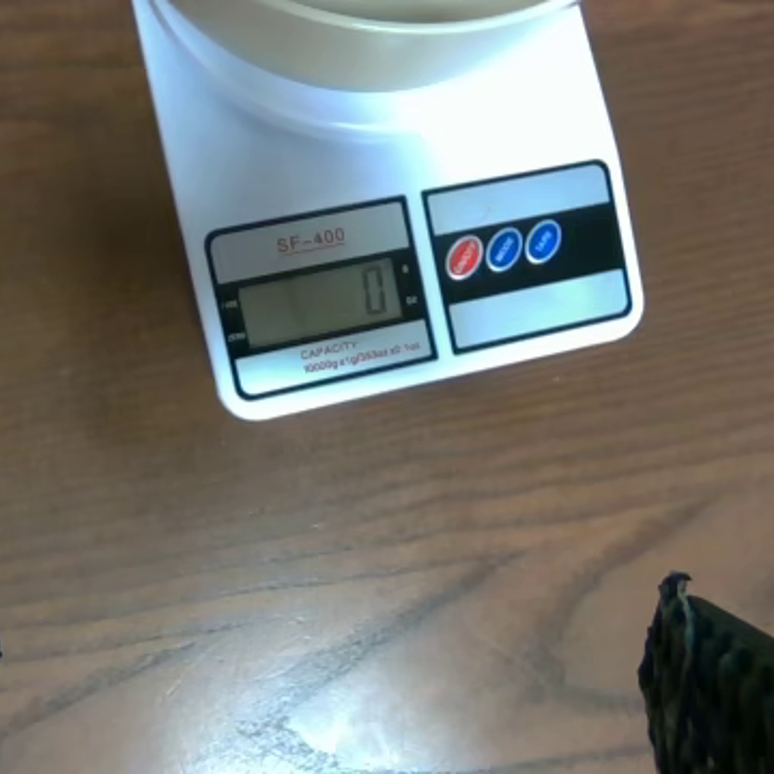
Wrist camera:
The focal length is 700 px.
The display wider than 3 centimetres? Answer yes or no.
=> No.
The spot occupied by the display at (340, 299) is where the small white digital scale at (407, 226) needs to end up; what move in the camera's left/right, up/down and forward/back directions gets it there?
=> 2.2 centimetres left / 2.4 centimetres down / 0.3 centimetres back.
